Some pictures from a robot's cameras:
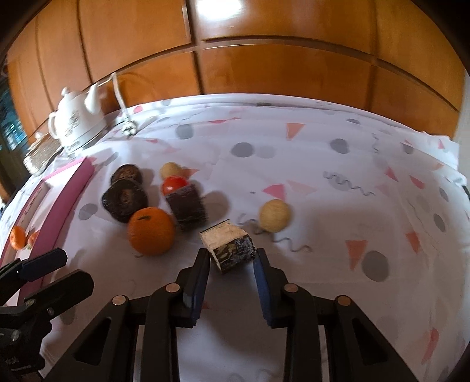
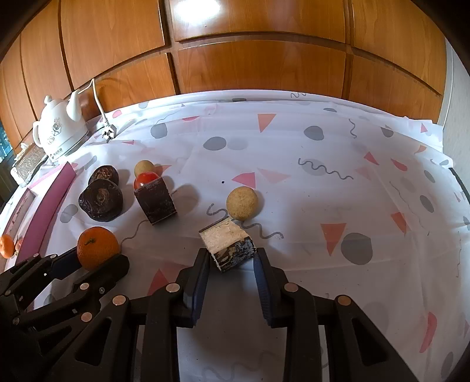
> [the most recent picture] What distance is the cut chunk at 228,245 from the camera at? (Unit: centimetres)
10.7
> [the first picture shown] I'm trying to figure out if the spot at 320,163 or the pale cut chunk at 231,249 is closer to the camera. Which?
pale cut chunk at 231,249
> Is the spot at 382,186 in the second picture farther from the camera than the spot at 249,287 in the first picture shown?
Yes.
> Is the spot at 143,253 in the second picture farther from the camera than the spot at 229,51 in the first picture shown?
No.
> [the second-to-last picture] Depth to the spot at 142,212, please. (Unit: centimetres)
12.9
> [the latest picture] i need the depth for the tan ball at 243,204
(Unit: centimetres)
13.9
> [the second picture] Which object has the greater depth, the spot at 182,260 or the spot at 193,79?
spot at 193,79
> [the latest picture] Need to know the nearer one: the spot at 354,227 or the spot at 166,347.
spot at 166,347
